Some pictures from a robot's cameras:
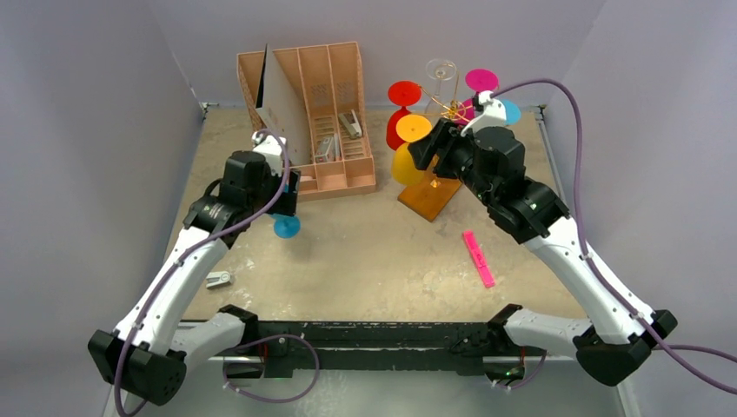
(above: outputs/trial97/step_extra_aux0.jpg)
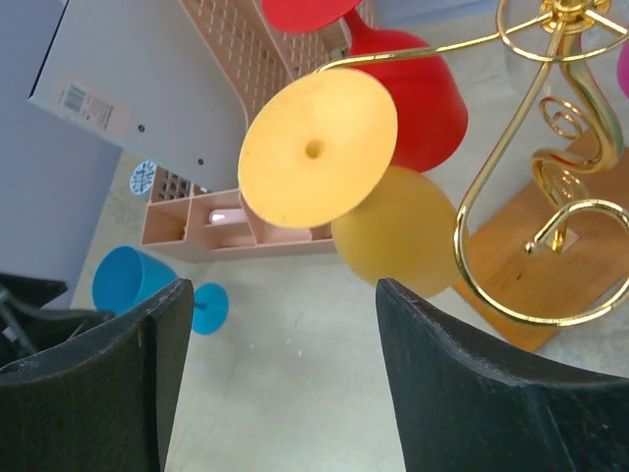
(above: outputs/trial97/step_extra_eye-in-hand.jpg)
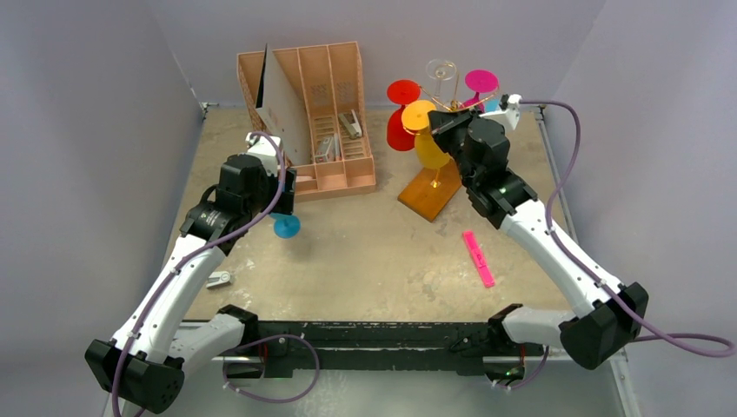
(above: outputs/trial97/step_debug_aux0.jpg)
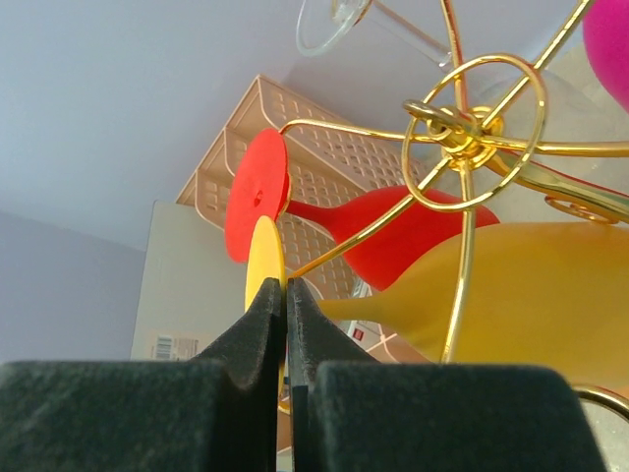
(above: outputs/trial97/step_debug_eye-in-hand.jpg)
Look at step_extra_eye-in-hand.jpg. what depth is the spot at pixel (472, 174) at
The camera is separated from the spot at pixel (472, 174) by 50.5 cm.
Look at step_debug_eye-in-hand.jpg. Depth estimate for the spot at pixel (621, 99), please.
From the lens, the spot at pixel (621, 99) is about 21.3 cm away.
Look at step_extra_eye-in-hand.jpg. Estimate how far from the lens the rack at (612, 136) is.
From the lens, the rack at (612, 136) is about 22.2 cm away.
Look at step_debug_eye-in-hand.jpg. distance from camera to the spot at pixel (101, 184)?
From the lens, the spot at pixel (101, 184) is about 67.5 cm away.
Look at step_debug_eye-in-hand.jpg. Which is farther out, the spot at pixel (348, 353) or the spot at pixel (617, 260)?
Of the spot at pixel (348, 353) and the spot at pixel (617, 260), the one with the larger depth is the spot at pixel (617, 260).
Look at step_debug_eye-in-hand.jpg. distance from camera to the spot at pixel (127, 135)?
In camera coordinates, the spot at pixel (127, 135) has a depth of 58.1 cm.
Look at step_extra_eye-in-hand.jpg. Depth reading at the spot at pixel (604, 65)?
The distance from the camera to the spot at pixel (604, 65) is 47.9 cm.
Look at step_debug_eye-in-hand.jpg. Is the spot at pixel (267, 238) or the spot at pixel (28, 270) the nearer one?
Looking at the spot at pixel (267, 238) and the spot at pixel (28, 270), what sits nearer the lens is the spot at pixel (267, 238).
